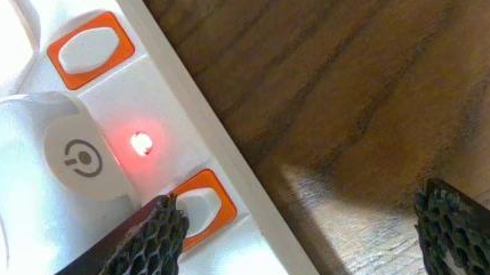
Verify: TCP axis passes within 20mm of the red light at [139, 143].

No

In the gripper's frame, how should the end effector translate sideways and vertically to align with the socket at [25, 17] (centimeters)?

Left 8cm, then up 4cm

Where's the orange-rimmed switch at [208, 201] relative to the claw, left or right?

Left

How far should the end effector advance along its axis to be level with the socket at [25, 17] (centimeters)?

3cm

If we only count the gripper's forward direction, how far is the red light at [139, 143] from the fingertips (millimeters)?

16mm

